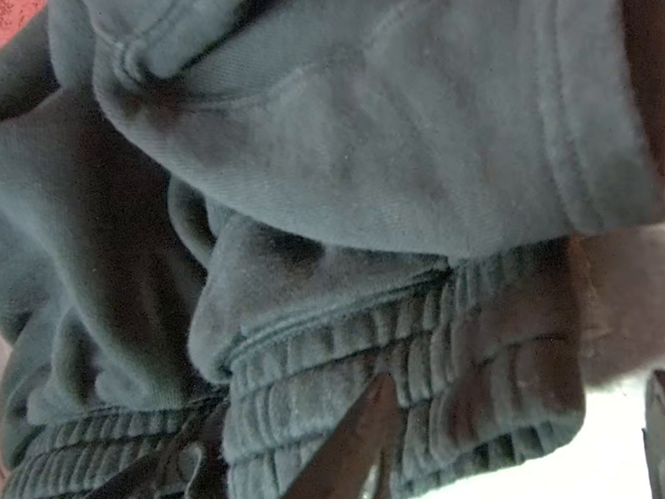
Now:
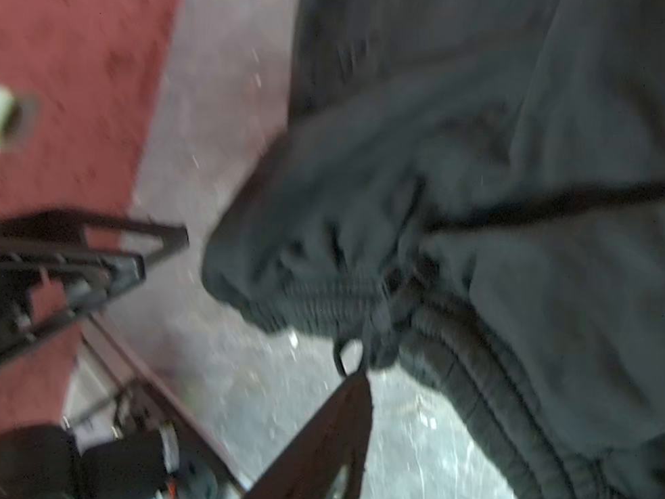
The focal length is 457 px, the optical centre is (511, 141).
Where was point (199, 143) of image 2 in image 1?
hidden
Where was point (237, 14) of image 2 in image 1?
hidden
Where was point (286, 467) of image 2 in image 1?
on the gripper
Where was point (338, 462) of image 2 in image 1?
on the gripper
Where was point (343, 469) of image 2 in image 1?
on the gripper
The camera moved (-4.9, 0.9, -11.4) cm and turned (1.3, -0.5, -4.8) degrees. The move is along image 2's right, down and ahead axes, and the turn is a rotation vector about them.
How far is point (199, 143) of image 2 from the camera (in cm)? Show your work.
Match in image 1: hidden, so can't triangulate
Depth ≈ 53.1 cm
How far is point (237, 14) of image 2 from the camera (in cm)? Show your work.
Match in image 1: hidden, so can't triangulate
Depth ≈ 53.7 cm
